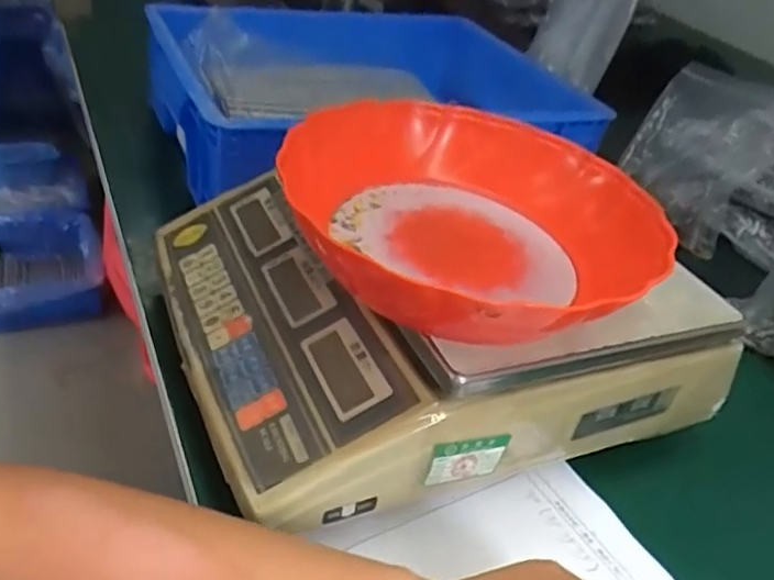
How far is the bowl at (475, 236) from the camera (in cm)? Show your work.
Endpoints: (275, 161), (674, 267)
True span ≈ 23.6 cm
Apparent span = sqrt((674 - 275)^2 + (267 - 161)^2) = 413 px
Focal length ≈ 660 px
Distance from the camera = focal length * true span / apparent span = 660 * 23.6 / 413 = 37.7 cm
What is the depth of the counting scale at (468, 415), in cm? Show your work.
Endpoints: (216, 459), (742, 318)
True span ≈ 37.2 cm
Apparent span = sqrt((742 - 216)^2 + (459 - 318)^2) = 545 px
Distance from the camera = focal length * true span / apparent span = 660 * 37.2 / 545 = 45.0 cm
